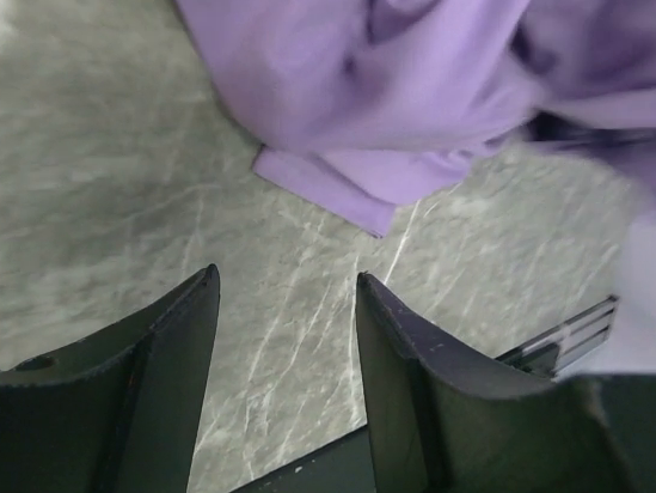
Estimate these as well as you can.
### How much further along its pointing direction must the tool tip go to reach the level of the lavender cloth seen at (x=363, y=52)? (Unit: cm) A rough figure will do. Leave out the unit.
10

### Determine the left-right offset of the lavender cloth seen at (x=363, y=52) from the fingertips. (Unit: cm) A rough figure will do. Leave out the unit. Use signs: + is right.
+3

